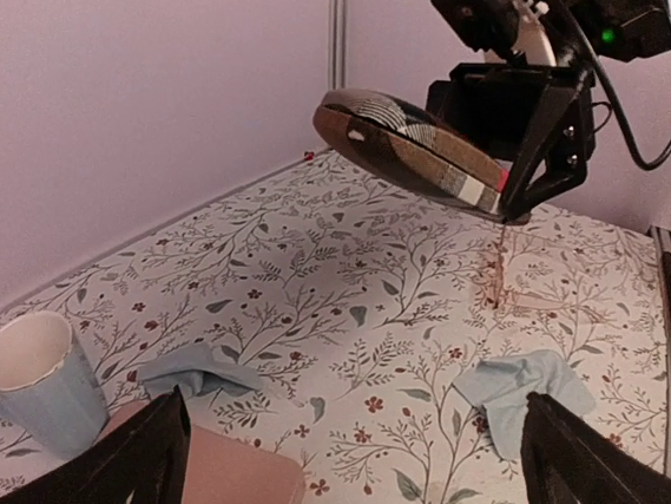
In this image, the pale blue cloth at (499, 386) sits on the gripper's right.
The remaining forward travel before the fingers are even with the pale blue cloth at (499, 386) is 17.5 centimetres.
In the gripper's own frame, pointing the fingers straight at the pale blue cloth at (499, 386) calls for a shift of 13.6 centimetres to the right and 20.0 centimetres down.
